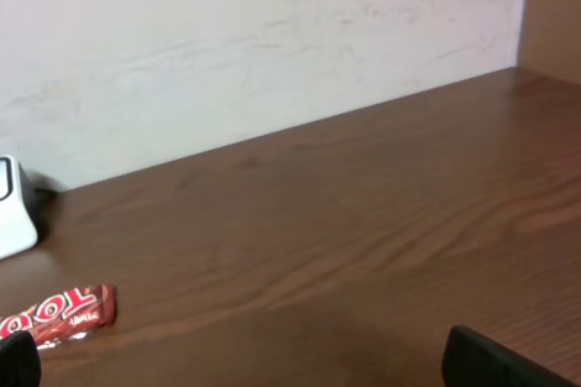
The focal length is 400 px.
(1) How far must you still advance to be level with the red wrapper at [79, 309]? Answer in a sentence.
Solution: Along the gripper's pointing direction, the red wrapper at [79, 309] lies ahead of the fingertips by 20.4 centimetres.
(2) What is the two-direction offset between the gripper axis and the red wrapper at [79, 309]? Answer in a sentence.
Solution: Move the gripper 13.4 centimetres to the left and 13.8 centimetres down.
